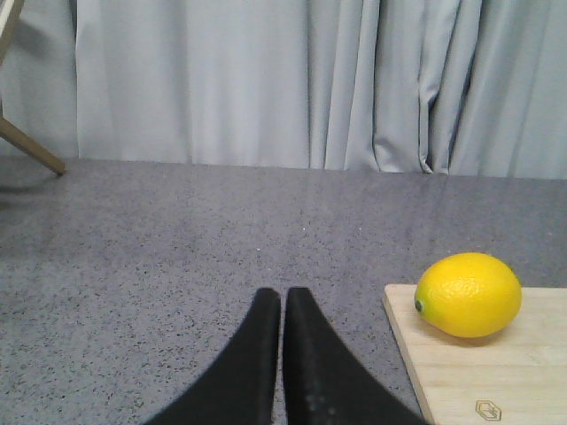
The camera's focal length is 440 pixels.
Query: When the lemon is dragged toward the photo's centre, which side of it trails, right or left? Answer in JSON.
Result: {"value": "right"}
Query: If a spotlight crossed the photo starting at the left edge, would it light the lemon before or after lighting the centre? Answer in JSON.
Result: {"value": "after"}
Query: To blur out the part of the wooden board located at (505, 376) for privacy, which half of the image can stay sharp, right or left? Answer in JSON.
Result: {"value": "left"}
